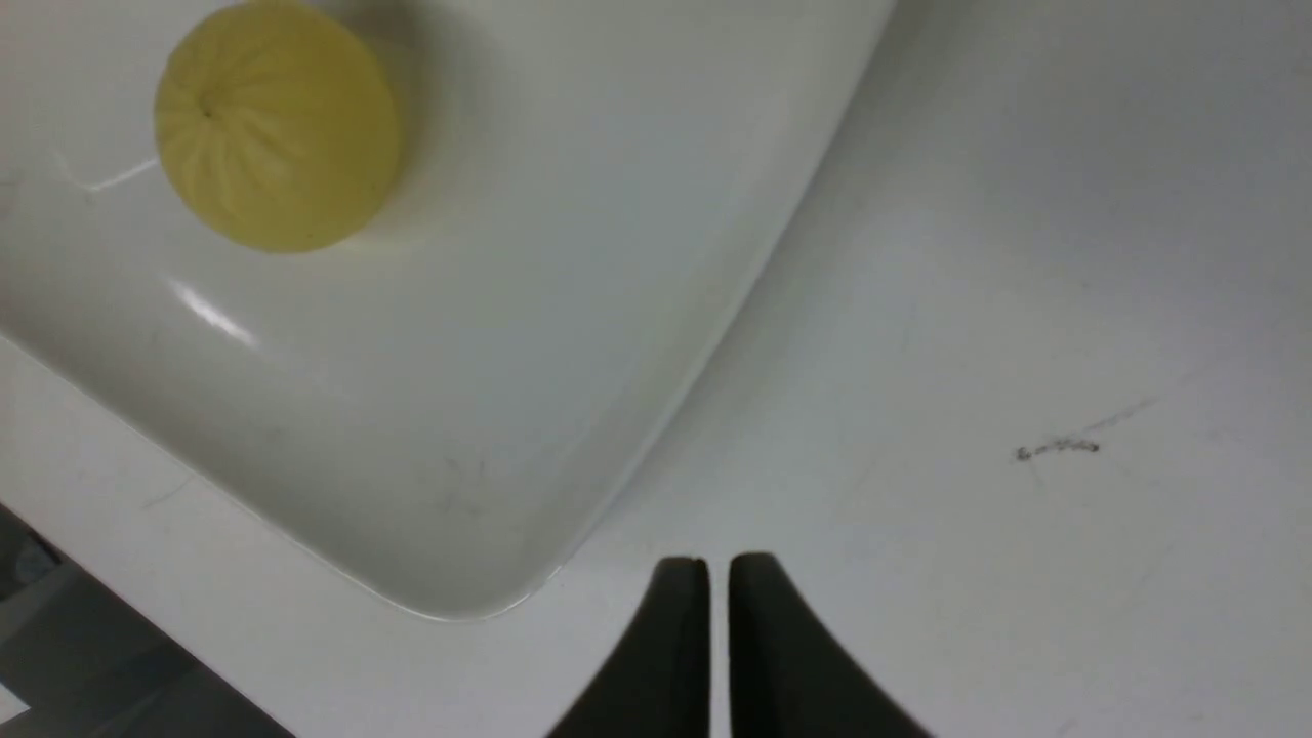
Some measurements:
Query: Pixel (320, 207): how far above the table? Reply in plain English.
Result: Its height is 3.2 cm.
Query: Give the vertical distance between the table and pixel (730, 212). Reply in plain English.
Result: It's 0.0 cm up.
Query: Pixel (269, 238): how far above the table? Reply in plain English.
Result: Its height is 3.3 cm.
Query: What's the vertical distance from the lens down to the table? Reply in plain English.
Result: It's 21.3 cm up.
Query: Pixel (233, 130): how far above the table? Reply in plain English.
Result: Its height is 4.4 cm.
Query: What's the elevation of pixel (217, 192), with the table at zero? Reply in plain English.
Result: Its height is 4.2 cm.
